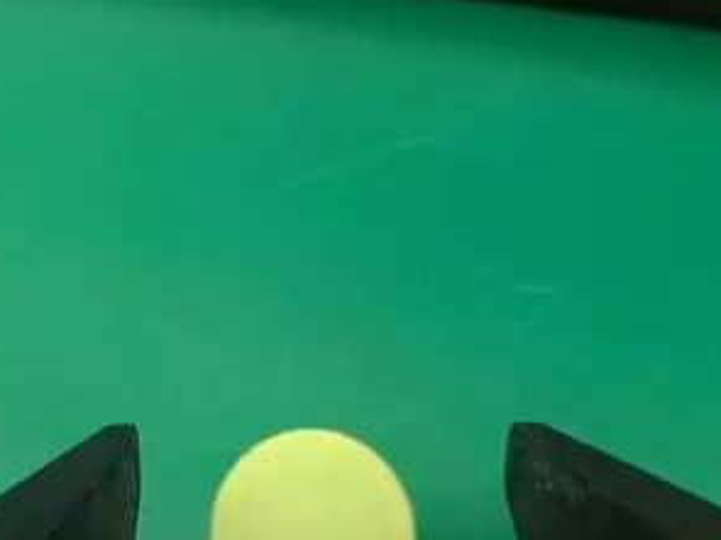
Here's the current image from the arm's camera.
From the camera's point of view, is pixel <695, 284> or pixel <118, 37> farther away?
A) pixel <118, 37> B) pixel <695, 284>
A
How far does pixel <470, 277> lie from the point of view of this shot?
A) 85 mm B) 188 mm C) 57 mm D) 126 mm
B
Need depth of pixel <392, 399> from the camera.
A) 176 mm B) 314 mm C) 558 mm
A
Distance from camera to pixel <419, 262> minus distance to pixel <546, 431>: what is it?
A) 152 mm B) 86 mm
B
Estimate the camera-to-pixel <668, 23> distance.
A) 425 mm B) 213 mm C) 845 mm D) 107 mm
B
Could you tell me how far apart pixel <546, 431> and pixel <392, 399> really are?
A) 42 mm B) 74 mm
B
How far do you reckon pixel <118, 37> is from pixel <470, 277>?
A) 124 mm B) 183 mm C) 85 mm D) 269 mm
A
